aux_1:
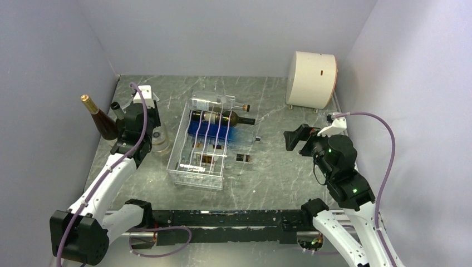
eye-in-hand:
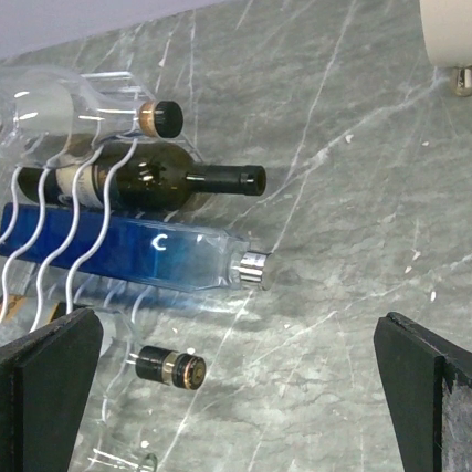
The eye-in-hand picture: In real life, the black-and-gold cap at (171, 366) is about 0.06 m long.
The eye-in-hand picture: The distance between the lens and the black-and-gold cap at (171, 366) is 0.40 m.
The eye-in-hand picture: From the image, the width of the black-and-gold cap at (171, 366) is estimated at 0.03 m.
